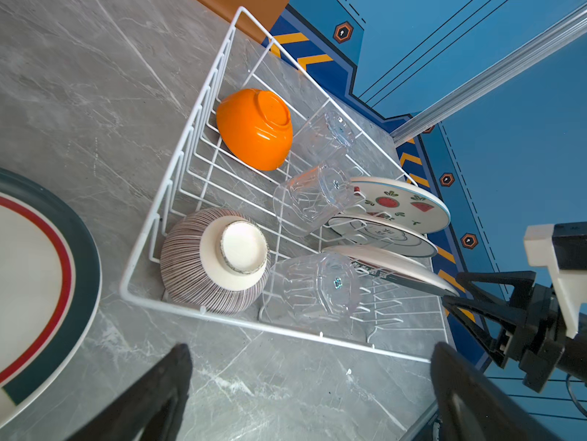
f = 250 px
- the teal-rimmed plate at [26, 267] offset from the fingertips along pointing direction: 9.6 cm.
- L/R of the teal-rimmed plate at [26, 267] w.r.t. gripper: Left.
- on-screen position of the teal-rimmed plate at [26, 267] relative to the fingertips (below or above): Above.
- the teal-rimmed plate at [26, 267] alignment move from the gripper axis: 22.1 cm left, 3.2 cm down.
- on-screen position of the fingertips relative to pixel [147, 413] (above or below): Above.
